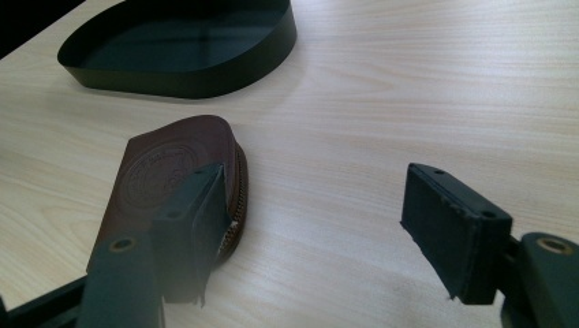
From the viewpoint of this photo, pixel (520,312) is 6 cm away.
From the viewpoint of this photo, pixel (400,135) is 19 cm away.
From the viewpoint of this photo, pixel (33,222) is 22 cm away.
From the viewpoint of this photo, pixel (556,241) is 6 cm away.
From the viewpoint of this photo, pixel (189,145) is 19 cm away.
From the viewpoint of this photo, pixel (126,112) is 28 cm away.
